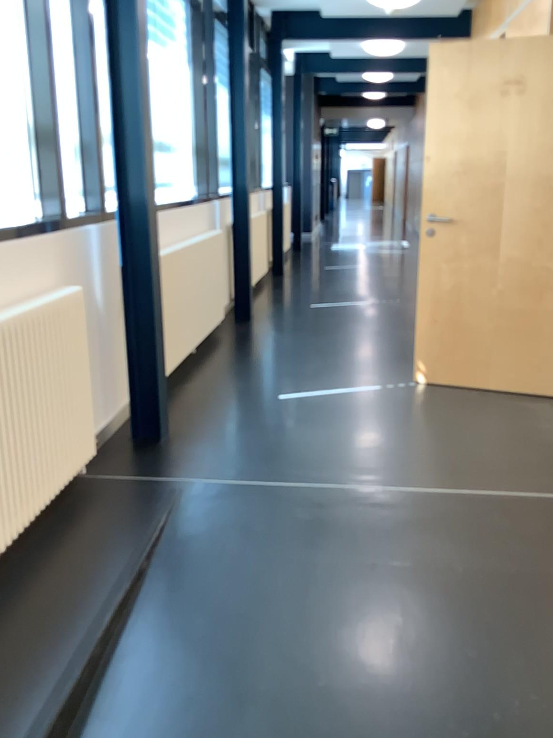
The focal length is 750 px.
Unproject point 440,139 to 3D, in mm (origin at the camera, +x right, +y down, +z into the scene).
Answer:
(971, -1354, 4421)

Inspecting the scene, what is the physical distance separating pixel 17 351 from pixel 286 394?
2209mm

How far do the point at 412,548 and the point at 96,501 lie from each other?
50.4 inches

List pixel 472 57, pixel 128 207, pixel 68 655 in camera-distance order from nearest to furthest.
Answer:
pixel 68 655
pixel 128 207
pixel 472 57

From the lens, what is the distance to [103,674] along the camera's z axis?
2.15m

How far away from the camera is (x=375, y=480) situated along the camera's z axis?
10.9 feet

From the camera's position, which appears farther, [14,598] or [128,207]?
[128,207]

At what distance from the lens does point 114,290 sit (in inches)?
147

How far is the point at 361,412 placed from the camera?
4195mm

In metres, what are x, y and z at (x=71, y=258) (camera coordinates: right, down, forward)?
(-0.88, -0.47, 3.23)

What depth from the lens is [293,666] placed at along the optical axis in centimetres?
217

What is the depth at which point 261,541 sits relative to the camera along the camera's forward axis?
111 inches

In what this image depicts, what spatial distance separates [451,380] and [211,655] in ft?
9.65

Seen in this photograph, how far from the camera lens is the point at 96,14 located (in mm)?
3615

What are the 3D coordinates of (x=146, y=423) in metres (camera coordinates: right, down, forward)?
(-0.64, 0.27, 3.71)

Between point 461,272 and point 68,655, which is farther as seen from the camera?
point 461,272

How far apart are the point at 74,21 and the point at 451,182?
7.35 feet

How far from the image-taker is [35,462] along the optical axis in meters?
2.67

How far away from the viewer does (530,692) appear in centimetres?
206

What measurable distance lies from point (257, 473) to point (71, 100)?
2.01 metres

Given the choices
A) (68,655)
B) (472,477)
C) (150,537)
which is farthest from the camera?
(472,477)

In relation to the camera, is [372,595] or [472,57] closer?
[372,595]

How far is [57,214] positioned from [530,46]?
2.72 meters
